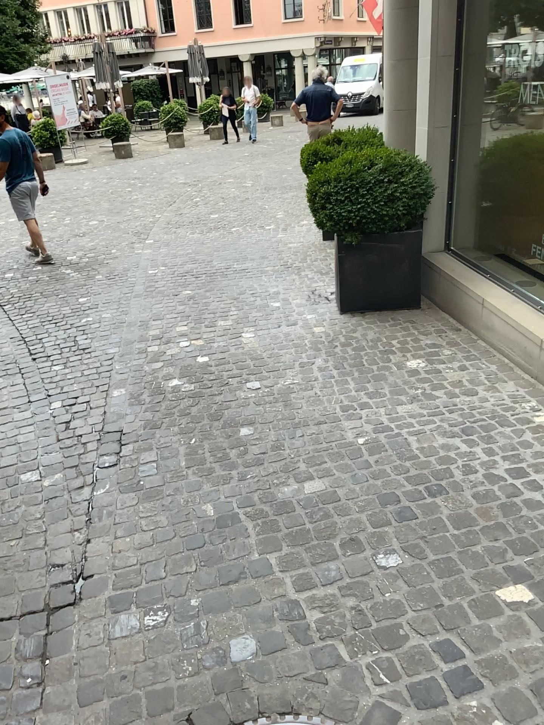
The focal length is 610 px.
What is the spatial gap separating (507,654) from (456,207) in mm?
3584

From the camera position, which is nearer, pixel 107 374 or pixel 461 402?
pixel 461 402

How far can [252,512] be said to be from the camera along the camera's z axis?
97.6 inches

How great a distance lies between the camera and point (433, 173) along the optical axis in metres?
4.48

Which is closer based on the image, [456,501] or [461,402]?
[456,501]

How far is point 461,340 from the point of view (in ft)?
12.9

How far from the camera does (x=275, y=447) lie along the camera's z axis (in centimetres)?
292

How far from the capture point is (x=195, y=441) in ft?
10.0

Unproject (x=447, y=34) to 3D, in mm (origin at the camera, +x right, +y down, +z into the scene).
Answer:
(1201, -2178, 4109)

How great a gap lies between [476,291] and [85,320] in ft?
9.83

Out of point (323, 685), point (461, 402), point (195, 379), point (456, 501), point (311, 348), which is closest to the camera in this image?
point (323, 685)

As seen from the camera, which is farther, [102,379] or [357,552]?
[102,379]

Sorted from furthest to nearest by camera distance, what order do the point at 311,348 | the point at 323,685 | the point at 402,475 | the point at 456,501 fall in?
the point at 311,348 → the point at 402,475 → the point at 456,501 → the point at 323,685

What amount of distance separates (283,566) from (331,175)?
3.00 m

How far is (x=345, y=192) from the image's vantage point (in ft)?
13.6

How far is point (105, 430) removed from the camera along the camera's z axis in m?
3.25

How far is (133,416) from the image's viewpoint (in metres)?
3.37

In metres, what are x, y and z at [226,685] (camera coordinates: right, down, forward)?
(-0.13, 0.96, 1.75)

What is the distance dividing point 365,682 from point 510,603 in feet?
1.79

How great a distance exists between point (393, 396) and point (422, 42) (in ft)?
8.47

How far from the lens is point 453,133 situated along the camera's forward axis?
4418mm

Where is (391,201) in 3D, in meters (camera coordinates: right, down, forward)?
(0.82, -1.05, 4.14)

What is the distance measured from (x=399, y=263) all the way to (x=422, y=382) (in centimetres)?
134
